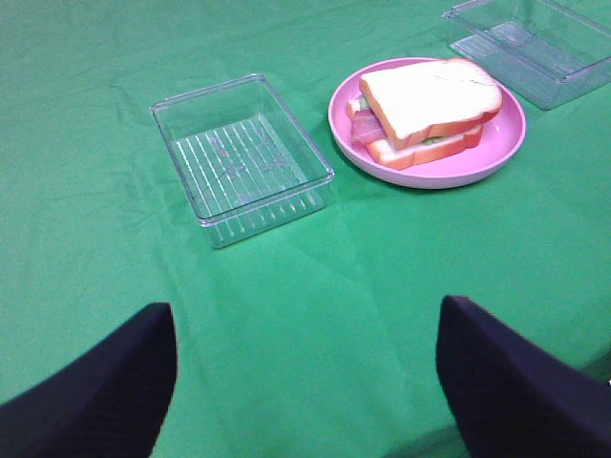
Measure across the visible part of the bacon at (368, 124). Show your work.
Actual span ≈ 3.0 cm
Endpoints: (352, 130), (378, 121)
Apparent span = √((378 − 352)² + (130 − 121)²) = 28 px
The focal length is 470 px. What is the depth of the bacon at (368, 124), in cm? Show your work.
Distance = focal length × actual span / apparent span = 470 × 3.0 / 28 = 50.4 cm
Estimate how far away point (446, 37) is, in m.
0.677
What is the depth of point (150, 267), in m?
0.435
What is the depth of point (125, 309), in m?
0.407
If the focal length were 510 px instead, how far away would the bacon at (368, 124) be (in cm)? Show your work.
Distance = focal length × actual span / apparent span = 510 × 3.0 / 28 = 54.6 cm
